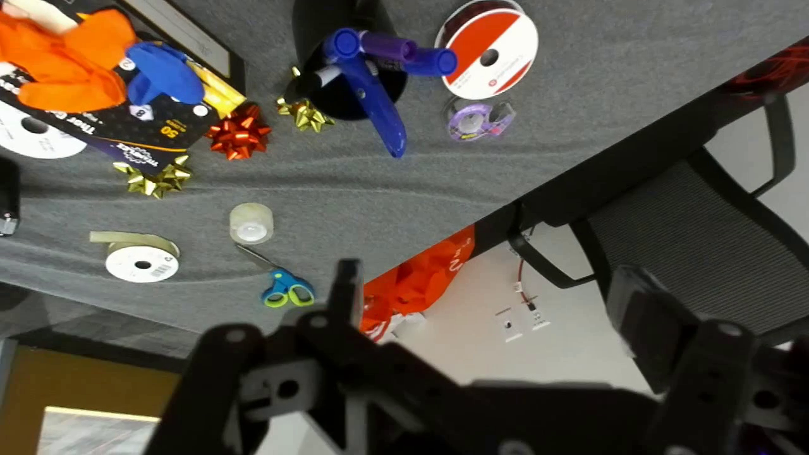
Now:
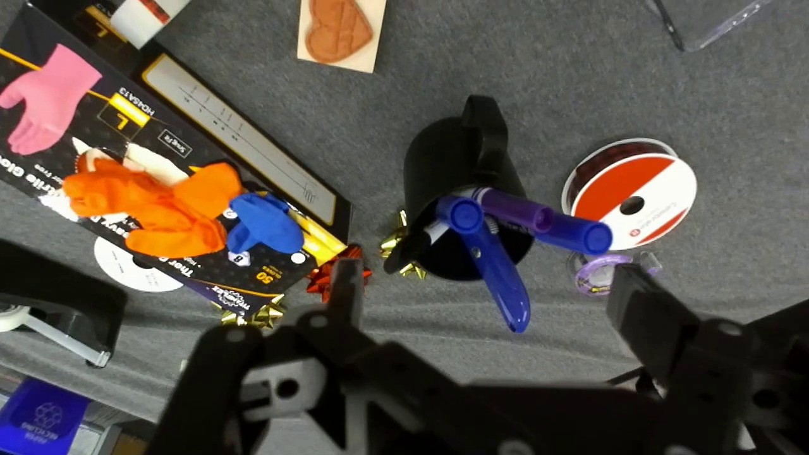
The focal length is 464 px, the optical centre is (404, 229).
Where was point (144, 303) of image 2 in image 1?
[40, 174]
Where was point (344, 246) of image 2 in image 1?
[243, 98]
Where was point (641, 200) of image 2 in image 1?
[496, 52]
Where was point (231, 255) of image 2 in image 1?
[133, 109]
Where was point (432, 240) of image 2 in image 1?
[323, 83]
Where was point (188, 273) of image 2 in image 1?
[90, 130]
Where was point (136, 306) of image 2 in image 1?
[31, 178]
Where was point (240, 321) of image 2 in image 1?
[148, 184]
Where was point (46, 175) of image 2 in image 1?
out of view
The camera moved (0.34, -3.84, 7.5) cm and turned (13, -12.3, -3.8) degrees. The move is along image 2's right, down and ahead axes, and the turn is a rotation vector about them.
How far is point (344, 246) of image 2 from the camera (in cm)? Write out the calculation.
Same point in image 1: (243, 98)
Lens distortion: small
Without the rotation = (243, 98) rotated by (-13, 12.3, 3.8) degrees = (357, 204)
Shift in y = 204 − 246 = -42 px
Pixels from centre = 204 − 229 = -25 px
Depth = (focal length × move down − pixels from centre × move ahead) ÷ shift = (464 × (-3.84) − (-25) × 7.5) ÷ (-42) = (-1781.76 − (-187.5)) ÷ (-42) = -1594.26 ÷ (-42) = 38.0 cm
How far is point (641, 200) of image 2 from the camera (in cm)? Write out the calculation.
Same point in image 1: (496, 52)
Lens distortion: small
Without the rotation = (496, 52) rotated by (-13, 12.3, 3.8) degrees = (606, 167)
Shift in x = 606 − 641 = -35 px
Pixels from centre = 606 − 404 = 202 px
Depth = (focal length × move right − pixels from centre × move ahead) ÷ shift = (464 × 0.34 − 202 × 7.5) ÷ (-35) = (157.76 − 1515) ÷ (-35) = -1357.24 ÷ (-35) = 38.8 cm
